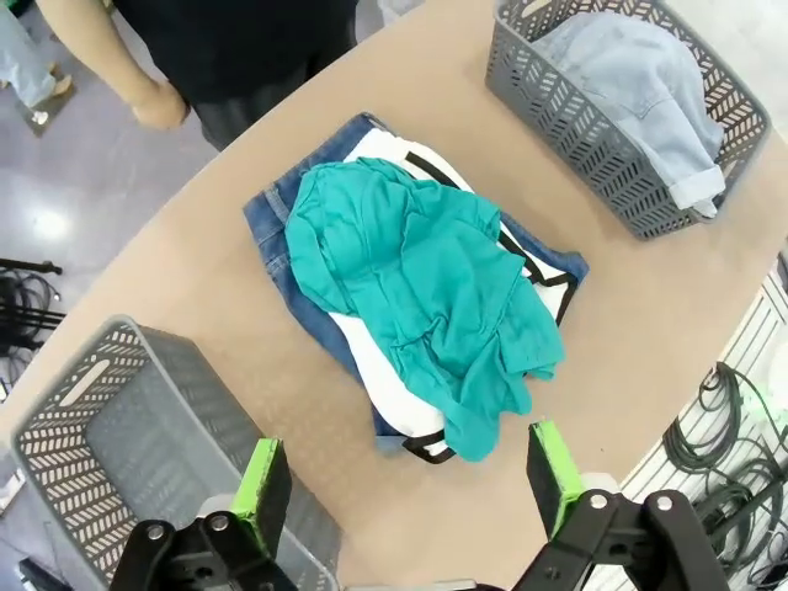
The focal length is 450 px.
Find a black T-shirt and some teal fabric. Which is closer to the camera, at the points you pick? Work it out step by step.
Black T-shirt: at (217, 48), depth: about 49.4 cm
Teal fabric: at (392, 249), depth: about 39.5 cm
Depths: 39.5 < 49.4
Closer: teal fabric
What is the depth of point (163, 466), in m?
0.428
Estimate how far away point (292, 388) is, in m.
0.445
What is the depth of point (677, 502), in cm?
8.3
